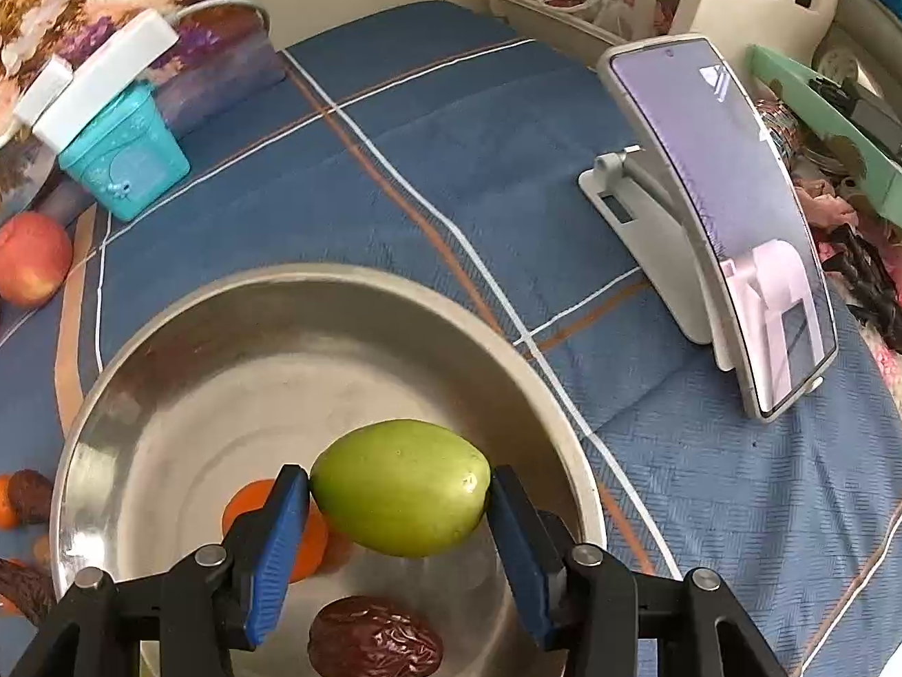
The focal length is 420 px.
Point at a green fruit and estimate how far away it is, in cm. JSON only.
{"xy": [404, 485], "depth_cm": 10.4}
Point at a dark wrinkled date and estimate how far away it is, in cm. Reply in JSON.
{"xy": [362, 644], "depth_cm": 11.0}
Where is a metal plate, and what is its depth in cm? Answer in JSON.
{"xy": [263, 367], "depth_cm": 18.3}
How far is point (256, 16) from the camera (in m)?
0.242
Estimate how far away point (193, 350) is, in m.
0.179
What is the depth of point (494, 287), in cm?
17.7
